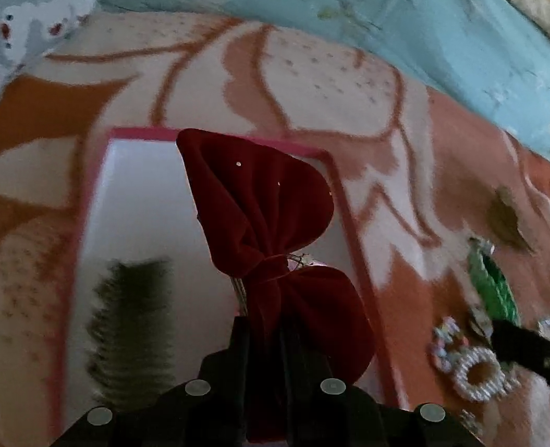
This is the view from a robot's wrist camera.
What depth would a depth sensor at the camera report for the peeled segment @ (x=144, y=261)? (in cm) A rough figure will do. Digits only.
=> not in the image
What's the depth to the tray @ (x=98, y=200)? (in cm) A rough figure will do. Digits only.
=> 25
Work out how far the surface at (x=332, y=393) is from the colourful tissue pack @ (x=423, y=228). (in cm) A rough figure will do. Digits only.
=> can't see any colourful tissue pack
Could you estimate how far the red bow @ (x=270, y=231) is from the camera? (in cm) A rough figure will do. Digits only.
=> 12
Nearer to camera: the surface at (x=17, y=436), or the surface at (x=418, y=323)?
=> surface at (x=17, y=436)
